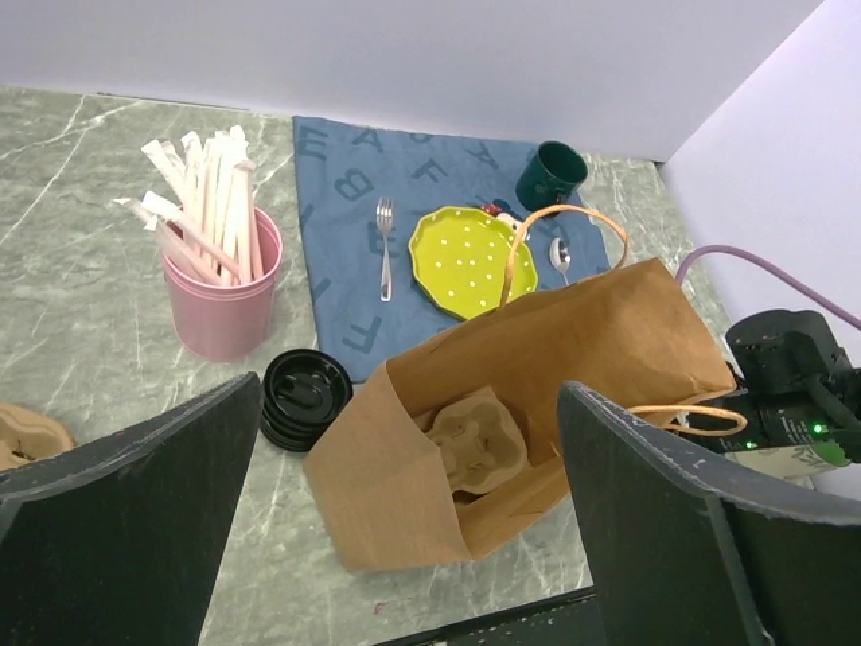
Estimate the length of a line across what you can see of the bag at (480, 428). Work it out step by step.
Actual size ≈ 38.6 cm
Opposite edges: (329, 531), (682, 292)
Size in the image = √((682 − 329)² + (531 − 292)²) = 426 px
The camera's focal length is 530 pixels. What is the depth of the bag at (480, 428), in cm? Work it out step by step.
Depth = focal length × actual size ÷ size in the image = 530 × 38.6 ÷ 426 = 48.0 cm
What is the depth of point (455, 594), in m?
0.56
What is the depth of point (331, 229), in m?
0.71
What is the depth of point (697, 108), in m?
0.95
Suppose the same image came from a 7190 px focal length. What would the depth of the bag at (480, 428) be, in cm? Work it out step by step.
Depth = focal length × actual size ÷ size in the image = 7190 × 38.6 ÷ 426 = 651.5 cm
